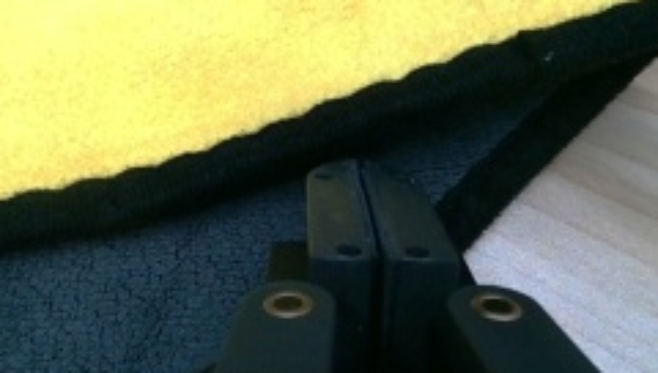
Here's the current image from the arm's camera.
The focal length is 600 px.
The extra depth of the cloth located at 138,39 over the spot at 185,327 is 26 mm.
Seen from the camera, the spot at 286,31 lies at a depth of 115 mm.
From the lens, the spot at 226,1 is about 120 mm away.
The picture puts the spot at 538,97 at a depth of 108 mm.
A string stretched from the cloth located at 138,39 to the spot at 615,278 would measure 104 mm.
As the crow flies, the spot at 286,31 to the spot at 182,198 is 40 mm.
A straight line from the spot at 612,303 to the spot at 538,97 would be 41 mm long.
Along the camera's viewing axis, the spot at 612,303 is 113 mm out.
